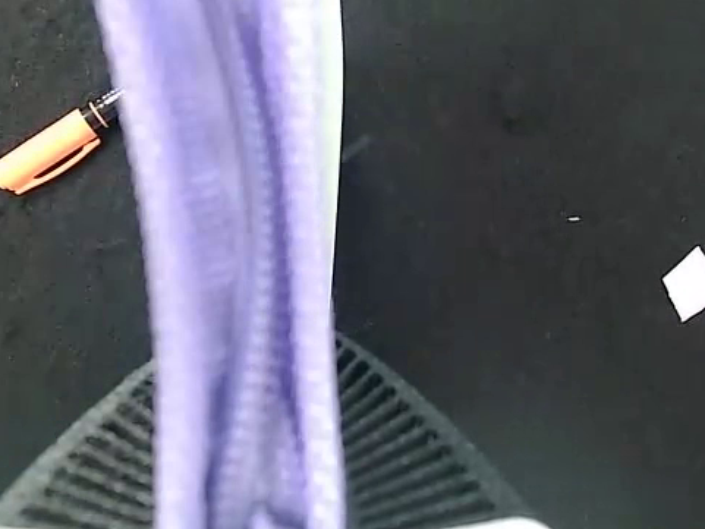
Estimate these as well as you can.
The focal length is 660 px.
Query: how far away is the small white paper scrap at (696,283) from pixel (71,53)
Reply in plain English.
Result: Estimated: 255 mm.
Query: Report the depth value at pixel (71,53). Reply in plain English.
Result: Close to 238 mm.
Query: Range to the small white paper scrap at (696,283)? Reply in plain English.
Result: 273 mm or so.
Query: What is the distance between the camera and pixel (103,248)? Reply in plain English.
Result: Maybe 243 mm.
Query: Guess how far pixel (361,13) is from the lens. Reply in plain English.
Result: Pixel (361,13) sits about 251 mm away.
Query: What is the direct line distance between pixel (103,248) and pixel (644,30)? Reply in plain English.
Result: roughly 222 mm
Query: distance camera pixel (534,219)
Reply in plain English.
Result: Looks like 263 mm.
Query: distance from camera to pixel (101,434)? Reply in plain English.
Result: It's about 96 mm away.
